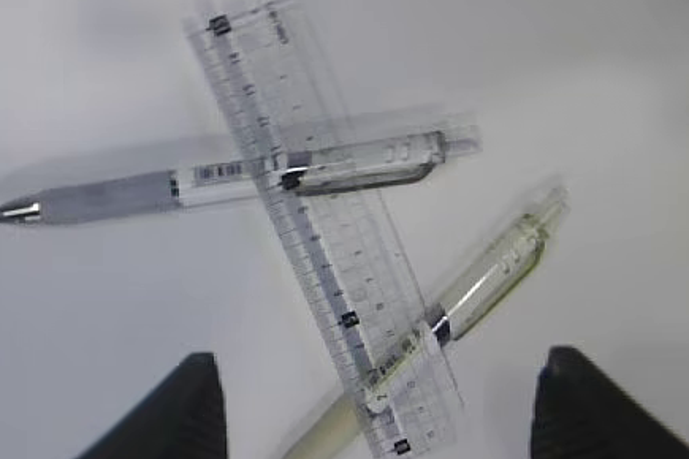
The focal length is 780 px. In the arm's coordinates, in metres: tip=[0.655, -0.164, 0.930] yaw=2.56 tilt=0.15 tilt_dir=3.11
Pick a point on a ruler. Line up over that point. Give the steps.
Ruler: pixel (266, 73)
Where the gripper would land: (313, 149)
Error right in the image: about -0.014 m
Error up in the image: about 0.023 m
Image right, in the arm's axes = (cos(yaw), sin(yaw)) = (cos(2.56), sin(2.56)) = (-0.836, 0.549)
Image up, in the arm's axes = (-sin(yaw), cos(yaw)) = (-0.549, -0.836)
Move = error right * image right + error up * image up = -0.014 * (-0.836, 0.549) + 0.023 * (-0.549, -0.836) = (-0.001, -0.027) m
Target = tip + move = (0.655, -0.164) + (-0.001, -0.027) = (0.654, -0.191) m
Distance to move = sqrt((-0.001)^2 + (-0.027)^2) = 0.027 m
Lined up to begin with (within 0.02 m)? 0.027 >= 0.02, so no
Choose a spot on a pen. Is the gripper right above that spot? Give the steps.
Pen: pixel (513, 254)
Where the gripper would land: (313, 149)
Error right in the image: about 0.065 m
Error up in the image: about -0.036 m
Image right, in the arm's axes = (cos(yaw), sin(yaw)) = (cos(2.56), sin(2.56)) = (-0.836, 0.549)
Image up, in the arm's axes = (-sin(yaw), cos(yaw)) = (-0.549, -0.836)
Move = error right * image right + error up * image up = 0.065 * (-0.836, 0.549) + (-0.036) * (-0.549, -0.836) = (-0.035, 0.066) m
Target = tip + move = (0.655, -0.164) + (-0.035, 0.066) = (0.620, -0.098) m
Distance to move = sqrt((-0.035)^2 + 0.066^2) = 0.075 m
Lined up (within 0.02 m)? 0.075 >= 0.02, so no
